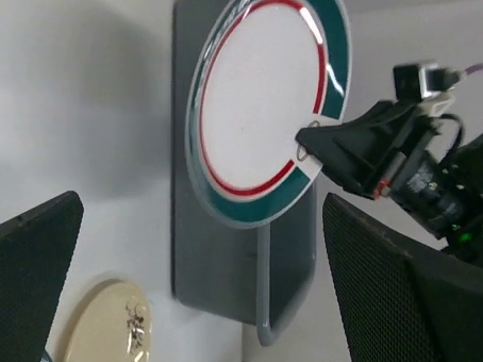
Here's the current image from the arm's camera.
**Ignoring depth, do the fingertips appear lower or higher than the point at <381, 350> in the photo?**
Higher

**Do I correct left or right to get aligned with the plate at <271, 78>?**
Right

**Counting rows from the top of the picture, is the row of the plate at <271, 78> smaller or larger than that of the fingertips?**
Smaller

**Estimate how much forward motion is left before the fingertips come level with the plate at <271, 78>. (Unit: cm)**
Roughly 18.1 centimetres

